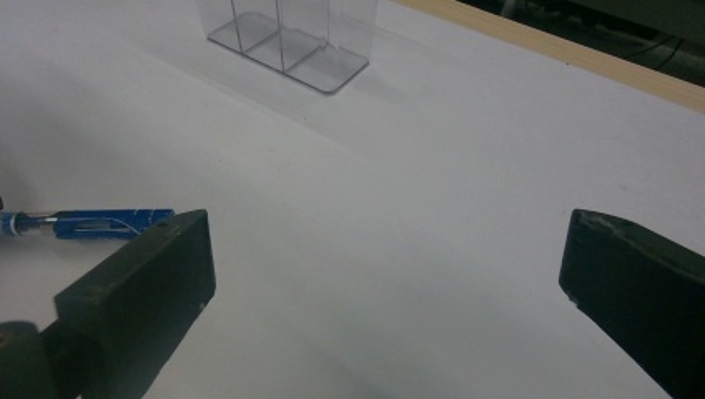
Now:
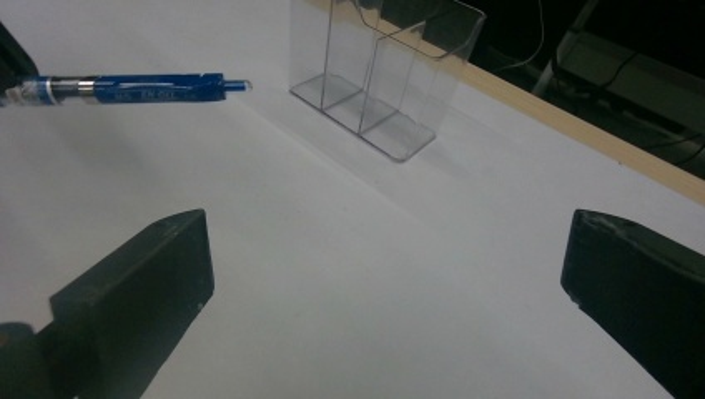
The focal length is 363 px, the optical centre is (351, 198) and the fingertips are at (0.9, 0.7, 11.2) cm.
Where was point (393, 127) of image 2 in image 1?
[321, 60]
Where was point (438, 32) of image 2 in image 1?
out of view
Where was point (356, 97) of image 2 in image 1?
[278, 33]
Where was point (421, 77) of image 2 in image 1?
out of view
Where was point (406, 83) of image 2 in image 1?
[328, 10]
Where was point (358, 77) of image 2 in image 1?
[271, 9]
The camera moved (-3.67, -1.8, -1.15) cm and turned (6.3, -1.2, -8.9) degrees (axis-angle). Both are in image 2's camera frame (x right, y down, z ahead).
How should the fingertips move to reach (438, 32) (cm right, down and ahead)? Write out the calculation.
Match in image 1: out of view, so can't triangulate
Estimated depth ≈ 25.8 cm
Right of the camera = (x - centre x) × depth / focal length = (438 - 351) × 25.8 / 363 = 6.2 cm
Down from the camera = (y - centre y) × depth / focal length = (32 - 198) × 25.8 / 363 = -11.8 cm
Offset = (right, down, depth) - fingertips = (6.2, -11.8, 25.8) - (0.9, 0.7, 11.2) = (5.3, -12.5, 14.6) cm
Would the fingertips close on that exact spot? no
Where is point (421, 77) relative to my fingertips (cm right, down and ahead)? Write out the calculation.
Match in image 1: out of view, so can't triangulate
Estimated depth ≈ 22.5 cm
Right of the camera = (x - centre x) × depth / focal length = (421 - 351) × 22.5 / 363 = 4.3 cm
Down from the camera = (y - centre y) × depth / focal length = (77 - 198) × 22.5 / 363 = -7.5 cm
Offset = (right, down, depth) - fingertips = (4.3, -7.5, 22.5) - (0.9, 0.7, 11.2) = (3.4, -8.2, 11.3) cm
Would the fingertips close on that exact spot? no
